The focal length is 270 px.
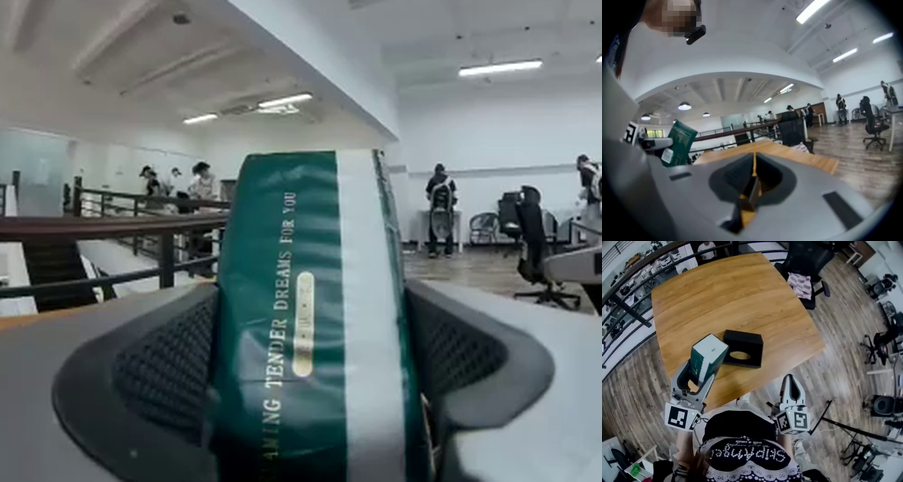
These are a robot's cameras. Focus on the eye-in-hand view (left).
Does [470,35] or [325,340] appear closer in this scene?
[325,340]

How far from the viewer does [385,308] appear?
93 millimetres

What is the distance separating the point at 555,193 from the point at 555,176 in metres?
0.299

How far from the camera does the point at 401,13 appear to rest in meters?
2.706

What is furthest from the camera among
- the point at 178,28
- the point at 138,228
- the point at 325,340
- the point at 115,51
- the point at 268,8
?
the point at 115,51

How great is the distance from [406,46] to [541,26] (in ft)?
7.195

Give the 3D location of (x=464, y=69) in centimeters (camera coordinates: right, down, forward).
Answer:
(249.0, -237.8, 311.8)

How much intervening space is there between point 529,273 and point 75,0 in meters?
6.625

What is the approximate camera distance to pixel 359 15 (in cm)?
279.3

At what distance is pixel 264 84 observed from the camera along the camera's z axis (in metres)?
5.155

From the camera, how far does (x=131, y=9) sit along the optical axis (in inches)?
103.02

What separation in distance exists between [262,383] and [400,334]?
46 millimetres

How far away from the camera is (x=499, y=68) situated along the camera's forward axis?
2918 millimetres

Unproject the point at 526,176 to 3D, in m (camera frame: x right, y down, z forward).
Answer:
(4.138, -0.893, 4.078)

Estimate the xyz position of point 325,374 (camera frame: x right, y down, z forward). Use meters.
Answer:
(0.007, 0.042, 0.087)

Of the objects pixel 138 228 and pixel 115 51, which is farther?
pixel 115 51

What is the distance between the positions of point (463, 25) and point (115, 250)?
259.25 inches

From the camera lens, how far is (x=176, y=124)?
519.1cm

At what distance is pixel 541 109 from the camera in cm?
363.8

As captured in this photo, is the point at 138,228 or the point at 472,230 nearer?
the point at 138,228

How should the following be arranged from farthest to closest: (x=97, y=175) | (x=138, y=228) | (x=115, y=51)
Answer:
(x=97, y=175) → (x=115, y=51) → (x=138, y=228)

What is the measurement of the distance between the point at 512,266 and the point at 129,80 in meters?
7.876

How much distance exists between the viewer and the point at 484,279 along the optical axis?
3.223 meters
